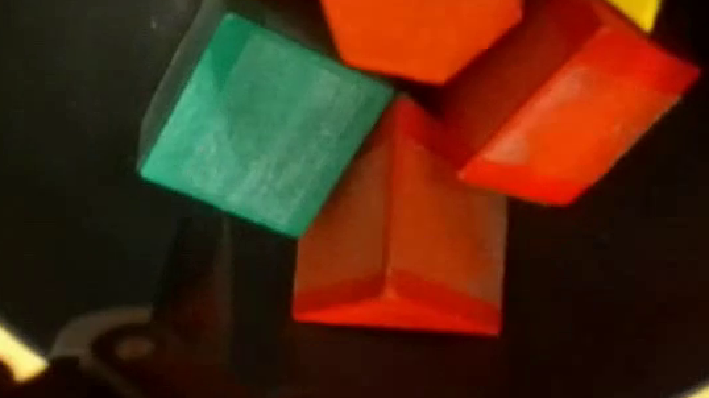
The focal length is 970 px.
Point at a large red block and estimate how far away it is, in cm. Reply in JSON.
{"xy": [550, 107], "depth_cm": 17.5}
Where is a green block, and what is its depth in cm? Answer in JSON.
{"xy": [262, 113], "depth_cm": 18.6}
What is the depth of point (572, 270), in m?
0.196
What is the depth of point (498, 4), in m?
0.173
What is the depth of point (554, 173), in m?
0.185
